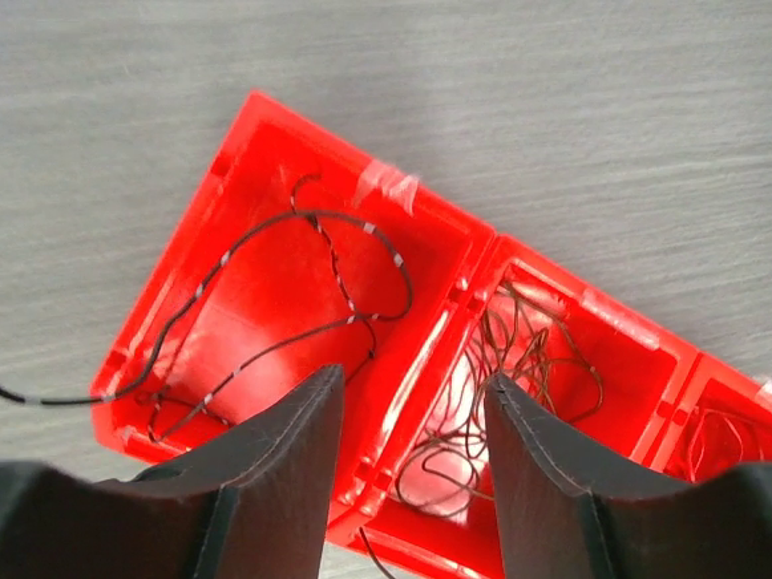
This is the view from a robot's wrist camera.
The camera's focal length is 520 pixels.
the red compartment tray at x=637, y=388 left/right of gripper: right
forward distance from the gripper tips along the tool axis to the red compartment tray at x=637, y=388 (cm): 6
